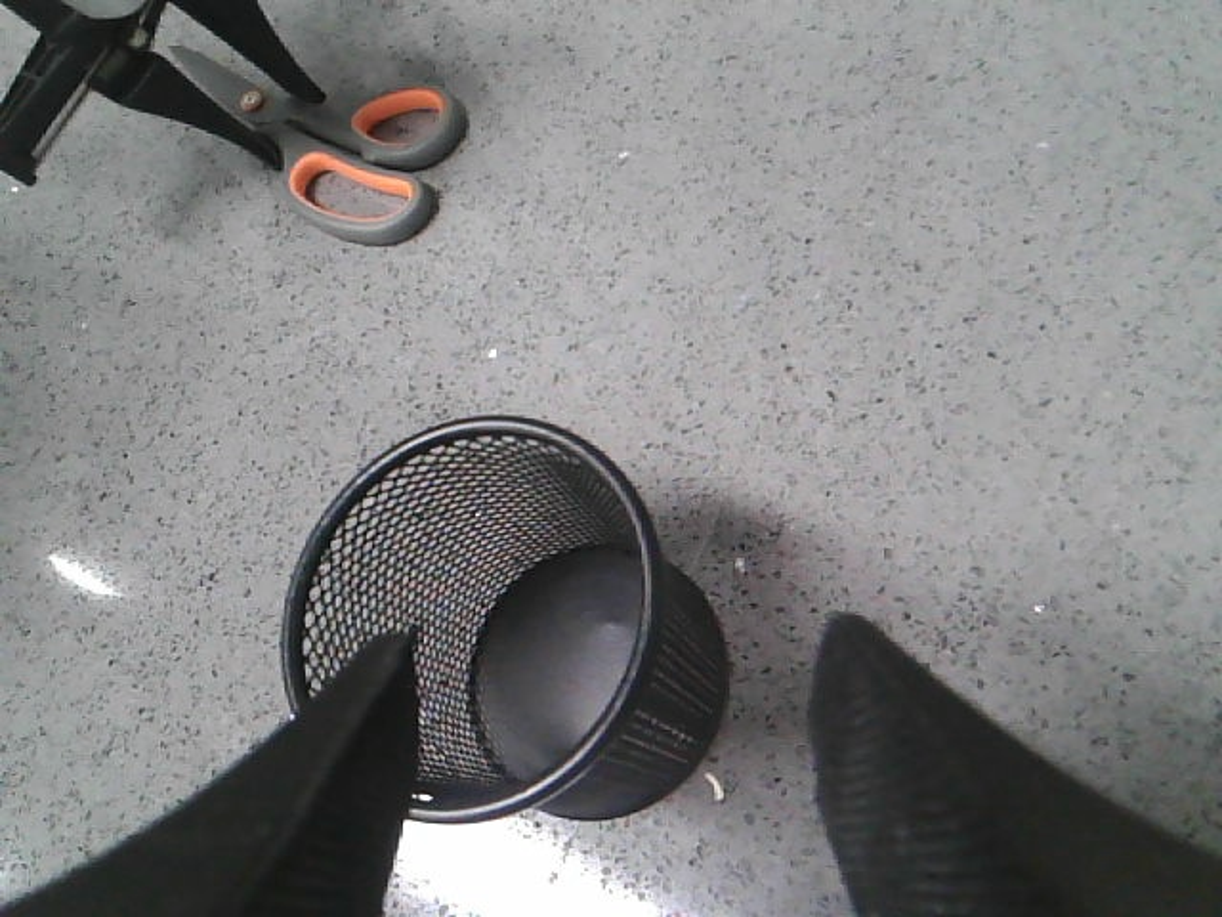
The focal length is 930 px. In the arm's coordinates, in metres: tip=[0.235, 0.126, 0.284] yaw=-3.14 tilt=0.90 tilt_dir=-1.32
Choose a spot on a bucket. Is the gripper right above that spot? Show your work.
Bucket: at (678, 707)
Going straight down, the gripper lands at: (801, 829)
Gap right in the image ≈ -0.021 m
Gap up in the image ≈ 0.024 m
Image right, in the arm's axes = (cos(yaw), sin(yaw)) = (cos(-3.14), sin(-3.14)) = (-1.000, -0.002)
Image up, in the arm's axes = (-sin(yaw), cos(yaw)) = (0.002, -1.000)
Move = gap right * image right + gap up * image up = -0.021 * (-1.000, -0.002) + 0.024 * (0.002, -1.000) = (0.021, -0.024) m
Target = tip + move = (0.235, 0.126) + (0.021, -0.024) = (0.256, 0.102) m
Distance to move = sqrt(0.021^2 + (-0.024)^2) = 0.032 m
Lined up (within 0.02 m)? 0.032 >= 0.02, so no
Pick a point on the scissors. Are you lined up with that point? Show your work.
Scissors: at (354, 163)
Going straight down, the gripper lands at: (801, 829)
Gap right in the image ≈ -0.152 m
Gap up in the image ≈ 0.265 m
Image right, in the arm's axes = (cos(yaw), sin(yaw)) = (cos(-3.14), sin(-3.14)) = (-1.000, -0.002)
Image up, in the arm's axes = (-sin(yaw), cos(yaw)) = (0.002, -1.000)
Move = gap right * image right + gap up * image up = -0.152 * (-1.000, -0.002) + 0.265 * (0.002, -1.000) = (0.153, -0.265) m
Target = tip + move = (0.235, 0.126) + (0.153, -0.265) = (0.388, -0.139) m
Distance to move = sqrt(0.153^2 + (-0.265)^2) = 0.306 m
Lined up (within 0.02 m)? 0.306 >= 0.02, so no
